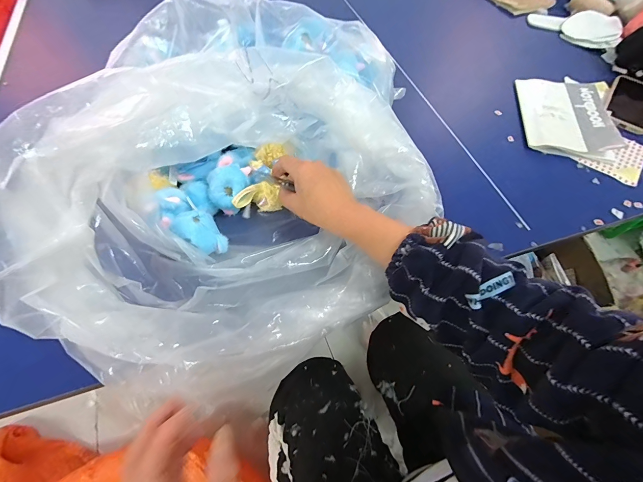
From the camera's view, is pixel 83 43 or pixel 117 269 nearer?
pixel 117 269

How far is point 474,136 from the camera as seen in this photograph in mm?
532

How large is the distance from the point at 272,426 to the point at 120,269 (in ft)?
1.01

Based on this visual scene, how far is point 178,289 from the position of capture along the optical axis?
0.35 metres

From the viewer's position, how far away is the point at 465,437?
31.8 cm

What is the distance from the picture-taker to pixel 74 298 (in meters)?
0.28

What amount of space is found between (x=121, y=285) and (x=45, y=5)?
85.9 cm

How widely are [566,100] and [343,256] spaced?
0.55 meters

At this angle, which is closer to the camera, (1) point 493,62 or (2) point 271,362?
(2) point 271,362

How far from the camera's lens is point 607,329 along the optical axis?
232mm

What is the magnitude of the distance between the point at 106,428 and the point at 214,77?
865 mm

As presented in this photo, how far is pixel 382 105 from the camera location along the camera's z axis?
36.1 cm

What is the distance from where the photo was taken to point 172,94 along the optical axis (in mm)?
282

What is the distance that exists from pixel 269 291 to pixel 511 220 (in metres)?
0.36

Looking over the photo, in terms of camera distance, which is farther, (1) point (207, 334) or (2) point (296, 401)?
(2) point (296, 401)

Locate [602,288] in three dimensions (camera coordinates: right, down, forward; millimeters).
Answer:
(678, 114, 740)

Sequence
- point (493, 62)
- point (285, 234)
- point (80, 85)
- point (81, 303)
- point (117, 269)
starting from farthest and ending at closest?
1. point (493, 62)
2. point (285, 234)
3. point (117, 269)
4. point (81, 303)
5. point (80, 85)

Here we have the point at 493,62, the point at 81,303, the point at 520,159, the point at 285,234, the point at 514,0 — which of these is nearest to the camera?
the point at 81,303

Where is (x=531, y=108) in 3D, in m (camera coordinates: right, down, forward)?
(0.383, -0.243, 0.560)

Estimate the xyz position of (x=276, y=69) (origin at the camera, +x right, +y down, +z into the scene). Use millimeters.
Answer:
(-48, -183, 328)

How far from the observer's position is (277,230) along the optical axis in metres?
0.42

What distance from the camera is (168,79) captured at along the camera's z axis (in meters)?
0.28

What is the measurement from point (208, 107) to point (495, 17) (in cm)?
83.7
